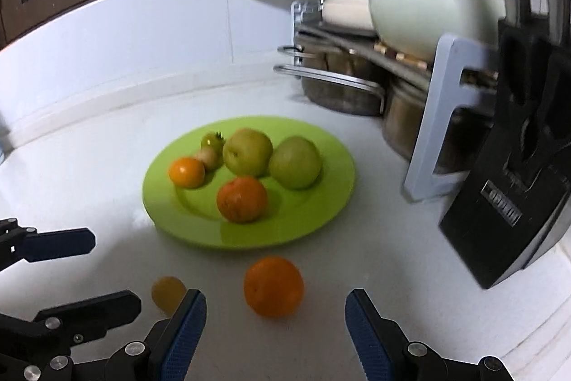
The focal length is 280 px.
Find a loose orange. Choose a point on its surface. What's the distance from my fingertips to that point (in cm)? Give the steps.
Where the fingertips would meet: pixel (278, 295), depth: about 12.9 cm
Loose orange: pixel (273, 286), depth: about 16.6 cm
Forward = object depth - fingertip depth = 16.6 - 12.9 = 3.7 cm
Right of the fingertips: about -0.3 cm
Down from the fingertips: about 0.5 cm
Distance = sqrt(forward^2 + right^2 + down^2) = sqrt(3.7^2 + (-0.3)^2 + 0.5^2) = 3.7 cm
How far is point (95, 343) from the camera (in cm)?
16.5
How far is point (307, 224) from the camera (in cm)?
22.2
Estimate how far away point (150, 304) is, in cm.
19.2
